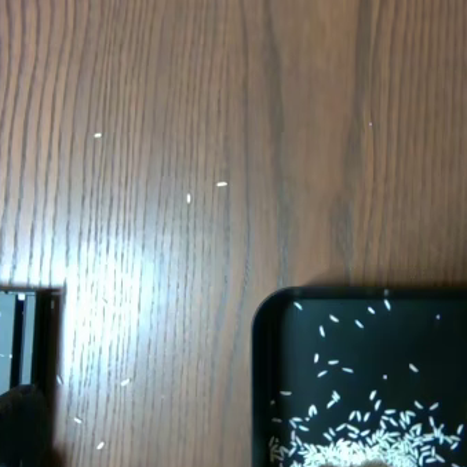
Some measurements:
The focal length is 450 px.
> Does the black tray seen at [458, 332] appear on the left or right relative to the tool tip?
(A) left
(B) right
B
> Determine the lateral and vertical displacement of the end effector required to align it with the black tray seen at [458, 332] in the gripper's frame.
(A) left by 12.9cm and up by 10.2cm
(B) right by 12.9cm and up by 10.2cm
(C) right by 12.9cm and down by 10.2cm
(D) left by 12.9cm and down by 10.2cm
C
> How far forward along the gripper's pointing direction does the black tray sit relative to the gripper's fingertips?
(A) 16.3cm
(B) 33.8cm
A
